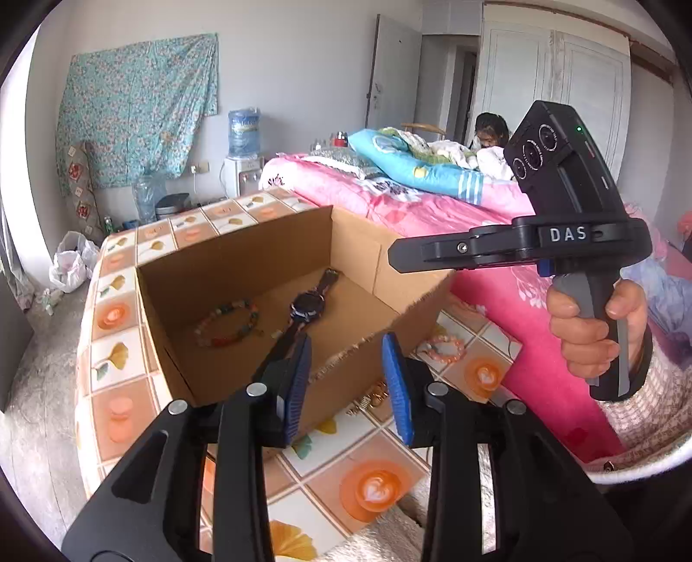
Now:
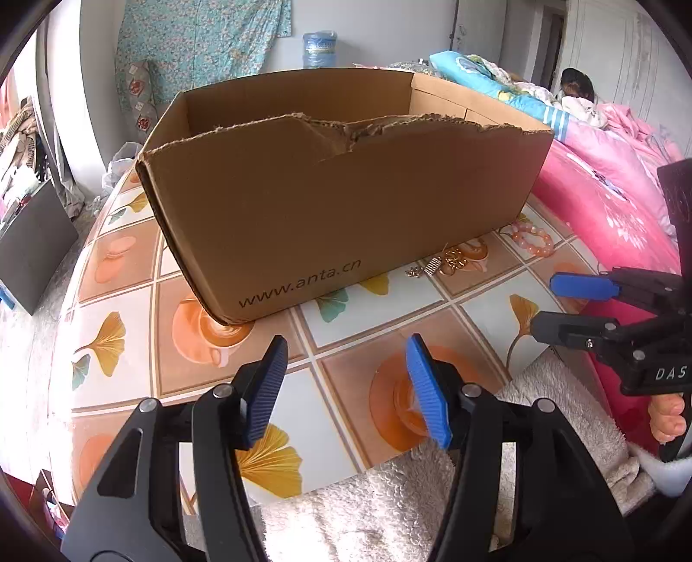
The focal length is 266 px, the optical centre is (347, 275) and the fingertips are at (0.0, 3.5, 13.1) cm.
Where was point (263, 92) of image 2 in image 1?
[203, 260]
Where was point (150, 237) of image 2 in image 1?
[145, 398]
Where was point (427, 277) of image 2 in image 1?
[362, 412]
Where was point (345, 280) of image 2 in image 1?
[306, 429]
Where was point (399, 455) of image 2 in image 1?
[369, 523]
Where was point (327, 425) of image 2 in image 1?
[320, 518]
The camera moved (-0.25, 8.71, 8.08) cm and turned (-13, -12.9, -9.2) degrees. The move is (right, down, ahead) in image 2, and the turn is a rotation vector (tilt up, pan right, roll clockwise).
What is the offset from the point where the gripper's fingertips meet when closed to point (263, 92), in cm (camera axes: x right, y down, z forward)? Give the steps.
In image 1: (203, 260)
Lens distortion: too large to triangulate
Depth ≈ 22.9 cm
Right of the camera ≈ -9.2 cm
Down from the camera ≈ -19.9 cm
From the fingertips = (right, down, depth) - fingertips = (-9.2, -19.9, 22.9) - (0.0, 3.5, 13.1) = (-9.2, -23.4, 9.8) cm
If I closed now, would that point be between the fingertips? no
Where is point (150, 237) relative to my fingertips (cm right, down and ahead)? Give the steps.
In image 1: (145, 398)
Lens distortion: too large to triangulate
Depth ≈ 19.8 cm
Right of the camera ≈ -18.5 cm
Down from the camera ≈ -3.5 cm
From the fingertips = (right, down, depth) - fingertips = (-18.5, -3.5, 19.8) - (0.0, 3.5, 13.1) = (-18.5, -7.0, 6.7) cm
If I closed now, would that point be between the fingertips? no
